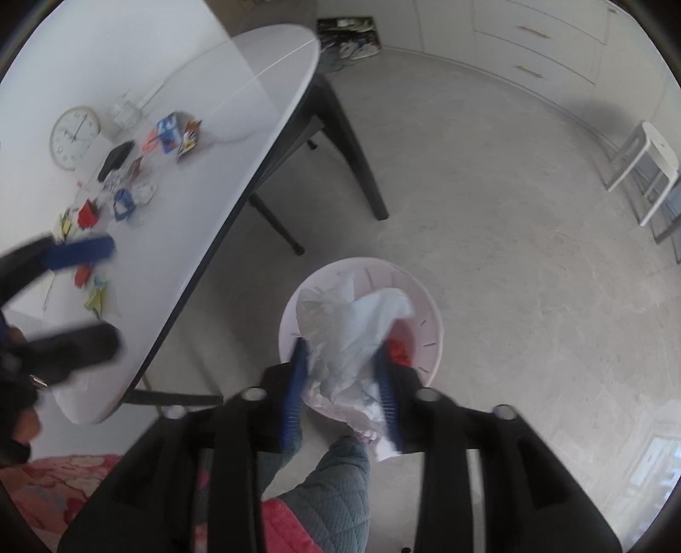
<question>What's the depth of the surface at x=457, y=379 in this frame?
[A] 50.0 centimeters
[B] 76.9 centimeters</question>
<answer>B</answer>
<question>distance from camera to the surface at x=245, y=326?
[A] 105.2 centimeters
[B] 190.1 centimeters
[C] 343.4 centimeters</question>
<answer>A</answer>
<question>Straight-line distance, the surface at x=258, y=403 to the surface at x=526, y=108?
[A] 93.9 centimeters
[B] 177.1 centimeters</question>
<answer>B</answer>
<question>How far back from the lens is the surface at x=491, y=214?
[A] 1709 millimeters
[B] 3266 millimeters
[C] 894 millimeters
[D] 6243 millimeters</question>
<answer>C</answer>
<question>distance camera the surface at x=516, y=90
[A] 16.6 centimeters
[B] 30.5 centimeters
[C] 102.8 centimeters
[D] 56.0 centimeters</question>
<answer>C</answer>
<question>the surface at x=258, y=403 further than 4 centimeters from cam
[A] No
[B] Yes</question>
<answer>B</answer>
